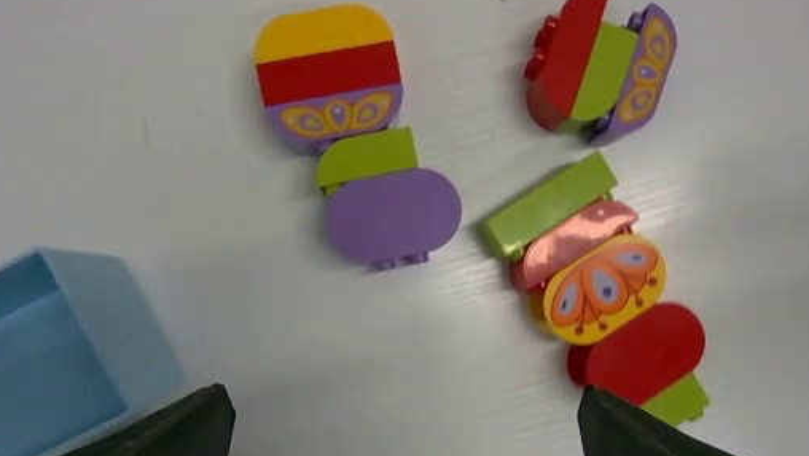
To pass between the purple block at [395, 217] and the lime green lego at [586, 180] without going around either, which side of the purple block at [395, 217] should the fingers skim past, left or right? Format: JSON -> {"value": "right"}
To approach the lime green lego at [586, 180] from the side facing the purple block at [395, 217], do I come in from the right or left, in the camera view? Format: JSON -> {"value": "left"}
